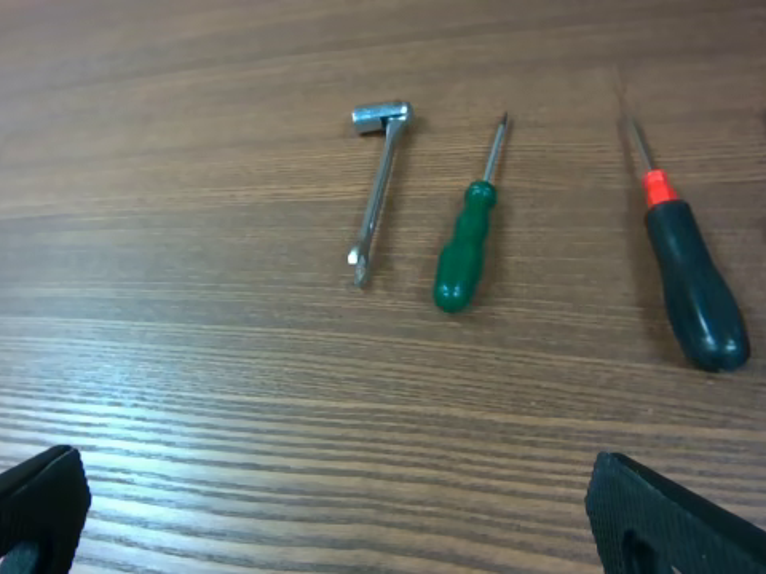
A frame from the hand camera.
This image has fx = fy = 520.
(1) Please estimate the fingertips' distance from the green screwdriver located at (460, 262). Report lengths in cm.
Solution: 14.7 centimetres.
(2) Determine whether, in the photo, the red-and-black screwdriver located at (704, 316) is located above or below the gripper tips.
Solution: Above.
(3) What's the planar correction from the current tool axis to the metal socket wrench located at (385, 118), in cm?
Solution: Right: 2.7 centimetres, up: 3.4 centimetres.
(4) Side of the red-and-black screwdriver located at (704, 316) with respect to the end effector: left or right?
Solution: Right.
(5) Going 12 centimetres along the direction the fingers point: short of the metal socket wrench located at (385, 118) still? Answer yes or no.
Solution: Yes.
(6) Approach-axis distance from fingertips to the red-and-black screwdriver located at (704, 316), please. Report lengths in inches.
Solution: 3.7 inches.
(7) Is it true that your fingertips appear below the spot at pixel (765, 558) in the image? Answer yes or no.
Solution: No.
